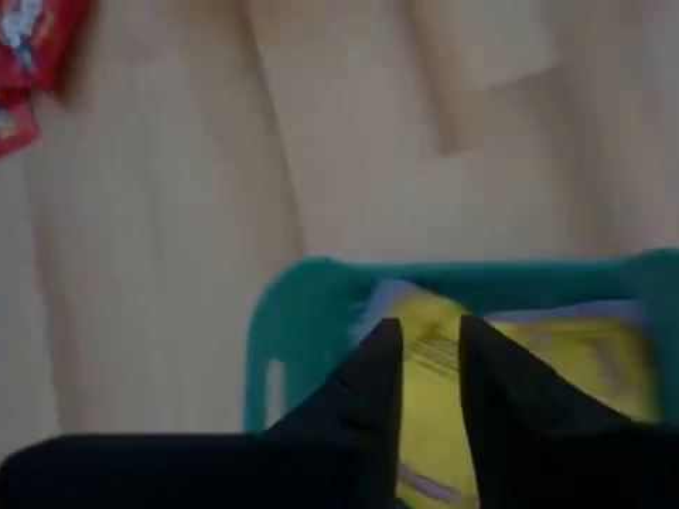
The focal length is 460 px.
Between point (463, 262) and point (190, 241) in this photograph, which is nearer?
point (463, 262)

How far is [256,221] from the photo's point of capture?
221 millimetres

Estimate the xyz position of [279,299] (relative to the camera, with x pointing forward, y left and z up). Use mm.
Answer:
(197, 25, -19)

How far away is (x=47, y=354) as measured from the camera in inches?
9.31

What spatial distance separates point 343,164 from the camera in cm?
21.5

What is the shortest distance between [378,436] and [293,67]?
205 mm

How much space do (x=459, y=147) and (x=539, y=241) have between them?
0.06 metres

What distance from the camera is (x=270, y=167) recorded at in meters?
0.22

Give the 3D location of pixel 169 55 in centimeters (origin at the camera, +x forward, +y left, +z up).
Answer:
(24.4, 8.8, 10.3)

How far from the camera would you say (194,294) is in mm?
223

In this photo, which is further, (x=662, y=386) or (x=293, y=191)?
(x=293, y=191)

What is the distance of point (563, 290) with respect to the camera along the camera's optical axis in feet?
0.57

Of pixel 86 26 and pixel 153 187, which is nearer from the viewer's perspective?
pixel 153 187

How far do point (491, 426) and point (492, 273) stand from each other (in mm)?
109

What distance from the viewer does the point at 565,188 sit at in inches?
7.53

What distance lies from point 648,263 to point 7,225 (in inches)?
12.05

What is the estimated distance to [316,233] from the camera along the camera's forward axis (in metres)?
0.21

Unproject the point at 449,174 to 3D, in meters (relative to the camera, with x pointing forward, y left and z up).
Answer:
(0.203, -0.049, 0.036)

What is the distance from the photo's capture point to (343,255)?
0.21 meters

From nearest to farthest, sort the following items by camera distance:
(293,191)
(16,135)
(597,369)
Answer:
(597,369) < (293,191) < (16,135)

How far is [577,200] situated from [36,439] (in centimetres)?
27.6

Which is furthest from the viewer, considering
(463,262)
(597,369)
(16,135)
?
(16,135)

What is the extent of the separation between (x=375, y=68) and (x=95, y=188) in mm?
154
